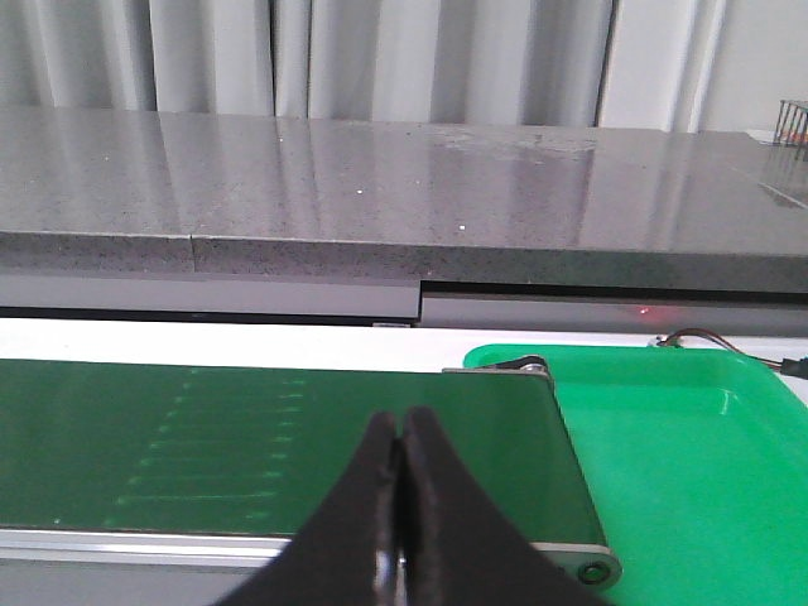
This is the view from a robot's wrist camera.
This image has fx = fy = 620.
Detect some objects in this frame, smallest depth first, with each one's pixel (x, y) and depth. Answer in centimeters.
dark green board: [83, 446]; 36.2 cm
green tray: [695, 462]; 46.3 cm
black cable connector: [789, 366]; 57.2 cm

